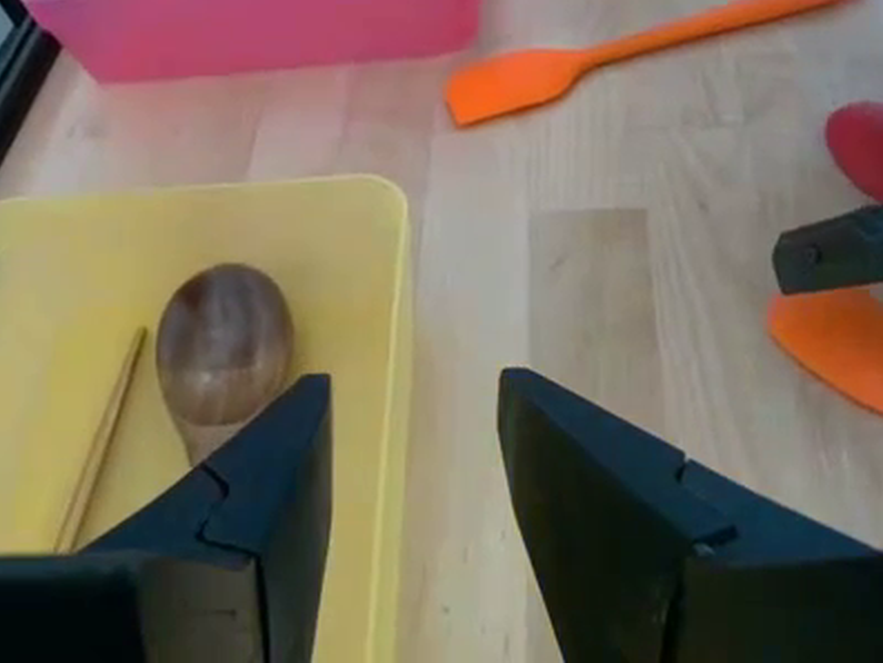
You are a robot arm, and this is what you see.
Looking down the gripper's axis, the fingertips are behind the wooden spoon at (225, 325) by 6 inches.
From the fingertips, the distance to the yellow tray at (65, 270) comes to 10 inches.
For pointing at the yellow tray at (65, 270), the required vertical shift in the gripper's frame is down.
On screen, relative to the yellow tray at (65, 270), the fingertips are lower.
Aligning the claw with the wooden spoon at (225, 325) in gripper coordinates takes 2 inches to the left and 2 inches down.
